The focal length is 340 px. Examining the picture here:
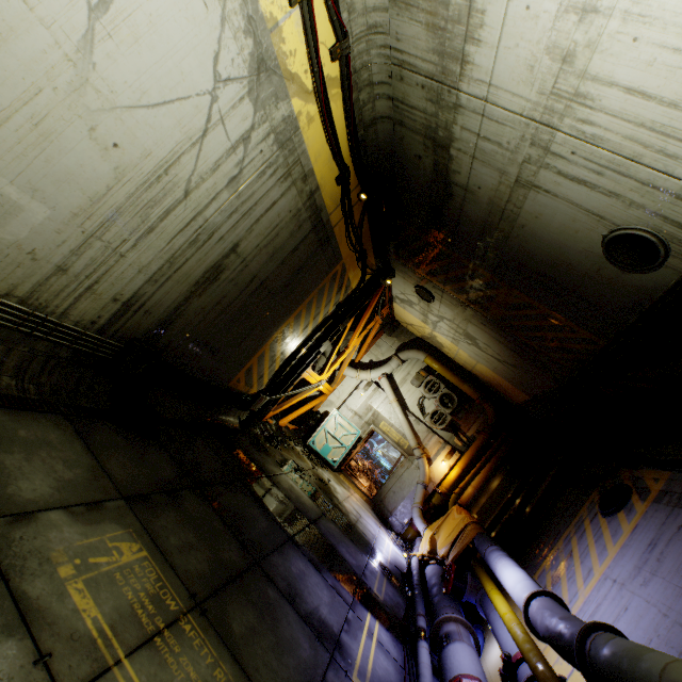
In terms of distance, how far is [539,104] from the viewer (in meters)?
4.46

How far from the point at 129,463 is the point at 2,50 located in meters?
4.50

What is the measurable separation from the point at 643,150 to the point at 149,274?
661cm

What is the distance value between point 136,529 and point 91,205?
146 inches

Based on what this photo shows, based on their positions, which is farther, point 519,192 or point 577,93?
point 519,192

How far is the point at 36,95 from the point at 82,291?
7.09 ft

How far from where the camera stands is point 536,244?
6.43 meters

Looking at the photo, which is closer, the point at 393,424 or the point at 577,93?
the point at 577,93

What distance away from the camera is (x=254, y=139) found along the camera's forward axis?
16.3 feet

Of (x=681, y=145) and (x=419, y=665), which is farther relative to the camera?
(x=419, y=665)

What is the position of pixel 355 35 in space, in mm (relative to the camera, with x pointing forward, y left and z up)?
(5164, -218, 4623)

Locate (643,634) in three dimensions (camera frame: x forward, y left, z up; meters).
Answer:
(4.66, -4.13, -4.02)

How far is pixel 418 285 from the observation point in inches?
457

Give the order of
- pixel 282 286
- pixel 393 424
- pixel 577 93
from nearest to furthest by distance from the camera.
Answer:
pixel 577 93 → pixel 282 286 → pixel 393 424

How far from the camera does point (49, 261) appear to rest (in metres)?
3.93

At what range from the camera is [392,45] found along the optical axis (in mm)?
5250

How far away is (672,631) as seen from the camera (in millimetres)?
4352

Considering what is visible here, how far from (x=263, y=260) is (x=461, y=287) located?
5.76 metres

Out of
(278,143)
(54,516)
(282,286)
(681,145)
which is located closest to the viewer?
(54,516)

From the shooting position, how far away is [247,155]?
5031 millimetres

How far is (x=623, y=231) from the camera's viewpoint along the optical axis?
4938mm

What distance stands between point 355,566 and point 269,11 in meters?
9.68

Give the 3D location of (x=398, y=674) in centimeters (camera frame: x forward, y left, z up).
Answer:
(524, -88, -512)
